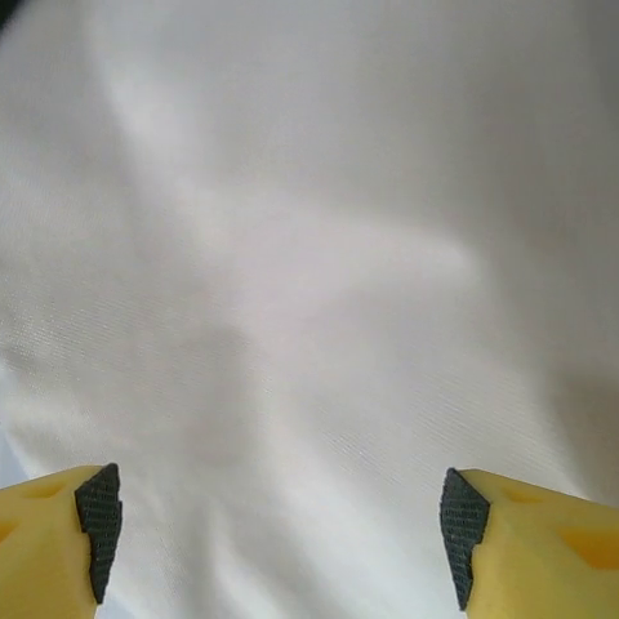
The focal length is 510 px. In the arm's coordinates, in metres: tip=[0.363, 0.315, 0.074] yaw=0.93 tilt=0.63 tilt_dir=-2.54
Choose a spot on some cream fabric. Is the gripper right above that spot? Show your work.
Cream fabric: pixel (301, 257)
Where the gripper would land: (394, 390)
Error right in the picture ≈ -0.031 m
Error up in the picture ≈ 0.033 m
Picture right, in the arm's axes = (cos(yaw), sin(yaw)) = (cos(0.93), sin(0.93)) = (0.598, 0.802)
Picture up, in the arm's axes = (-sin(yaw), cos(yaw)) = (-0.802, 0.598)
Move = error right · picture right + error up · picture up = -0.031 · (0.598, 0.802) + 0.033 · (-0.802, 0.598) = (-0.045, -0.005) m
Target = tip + move = (0.363, 0.315) + (-0.045, -0.005) = (0.318, 0.310) m
Distance to move = √((-0.045)² + (-0.005)²) = 0.045 m
Lined up (within 0.02 m)? 0.045 ≥ 0.02, so no
